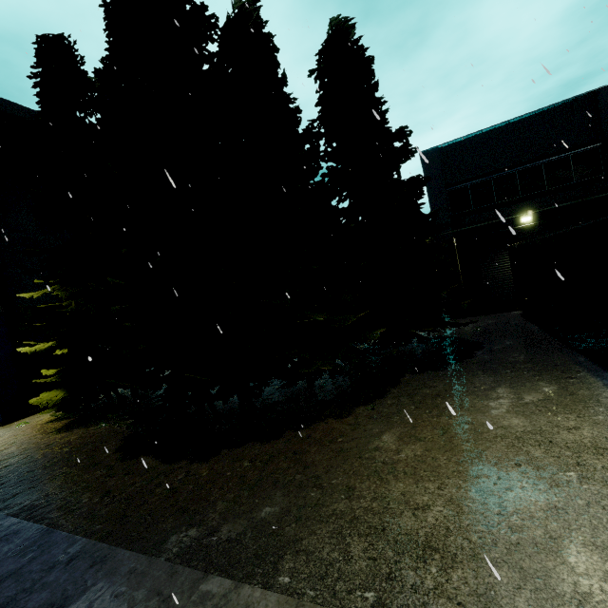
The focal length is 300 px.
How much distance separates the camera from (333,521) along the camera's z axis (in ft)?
13.9

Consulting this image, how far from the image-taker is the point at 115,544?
4.64m

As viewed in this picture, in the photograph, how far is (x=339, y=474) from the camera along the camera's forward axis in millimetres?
5285

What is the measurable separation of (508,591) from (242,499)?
12.4 ft

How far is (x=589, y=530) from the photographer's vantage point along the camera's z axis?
3377 mm

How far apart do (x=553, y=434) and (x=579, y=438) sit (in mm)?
329

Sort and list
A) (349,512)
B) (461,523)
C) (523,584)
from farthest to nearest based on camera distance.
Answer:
(349,512) → (461,523) → (523,584)

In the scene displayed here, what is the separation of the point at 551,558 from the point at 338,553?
7.41 ft

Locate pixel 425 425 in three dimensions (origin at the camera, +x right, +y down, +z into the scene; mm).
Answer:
(2549, 2549, 6398)

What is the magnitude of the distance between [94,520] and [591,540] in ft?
23.7

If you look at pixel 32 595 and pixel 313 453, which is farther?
pixel 313 453

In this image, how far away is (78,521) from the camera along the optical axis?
5438 millimetres

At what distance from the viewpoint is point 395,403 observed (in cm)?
780

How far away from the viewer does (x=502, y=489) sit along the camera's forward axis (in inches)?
166

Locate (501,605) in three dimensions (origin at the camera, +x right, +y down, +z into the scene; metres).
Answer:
(1.83, 2.80, 2.82)

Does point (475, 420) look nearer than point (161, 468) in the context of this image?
Yes

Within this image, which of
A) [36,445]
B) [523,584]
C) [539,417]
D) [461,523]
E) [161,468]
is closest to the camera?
[523,584]

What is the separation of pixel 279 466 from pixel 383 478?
2.03 m

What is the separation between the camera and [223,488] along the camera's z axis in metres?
5.54

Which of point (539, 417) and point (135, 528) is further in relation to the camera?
point (539, 417)

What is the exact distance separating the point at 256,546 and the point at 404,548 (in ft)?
6.30

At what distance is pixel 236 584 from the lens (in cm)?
339

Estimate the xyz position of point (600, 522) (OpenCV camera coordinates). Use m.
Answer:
(3.36, 2.48, 3.44)
